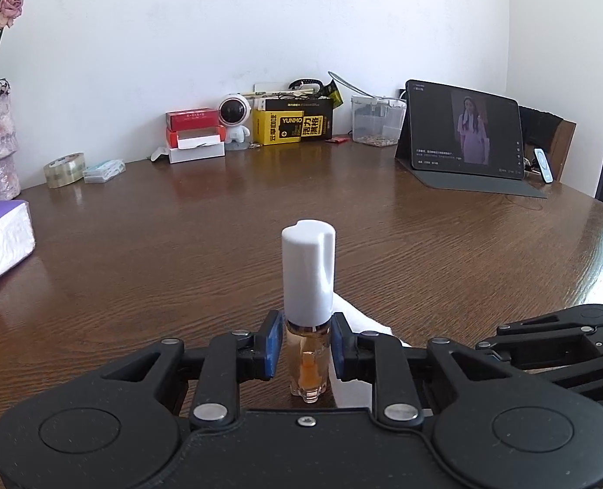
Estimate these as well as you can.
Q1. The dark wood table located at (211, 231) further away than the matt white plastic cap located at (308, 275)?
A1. Yes

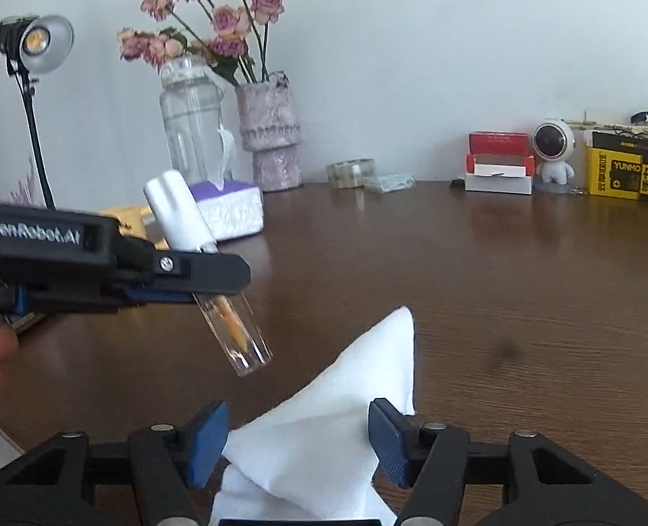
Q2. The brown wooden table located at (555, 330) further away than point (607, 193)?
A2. No

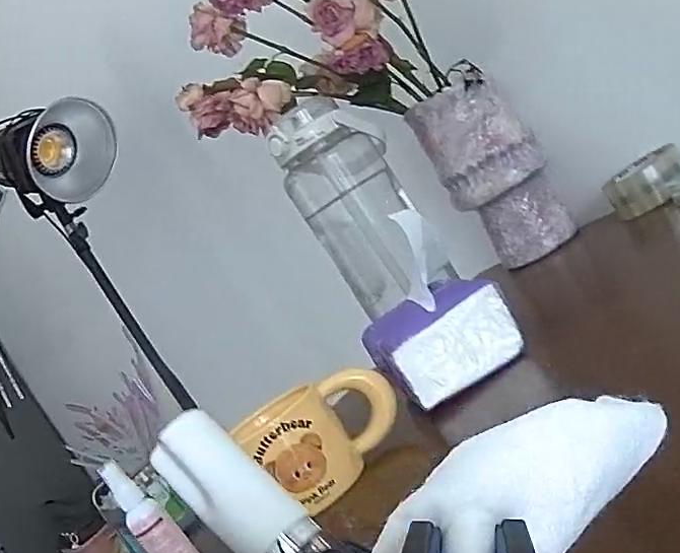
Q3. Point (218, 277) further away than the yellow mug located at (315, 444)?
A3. Yes

